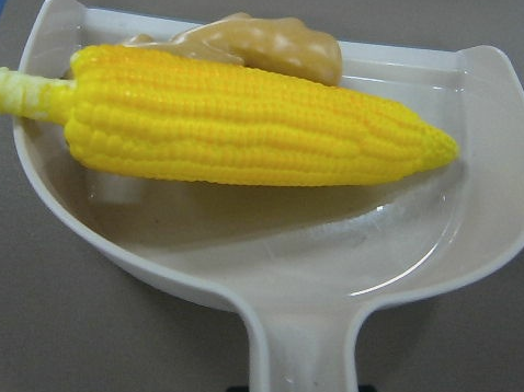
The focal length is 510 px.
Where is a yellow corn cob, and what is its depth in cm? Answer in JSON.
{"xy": [149, 114], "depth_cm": 18.1}
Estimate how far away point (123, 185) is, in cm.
23.4
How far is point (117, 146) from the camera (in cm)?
18.1
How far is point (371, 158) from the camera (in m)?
0.217
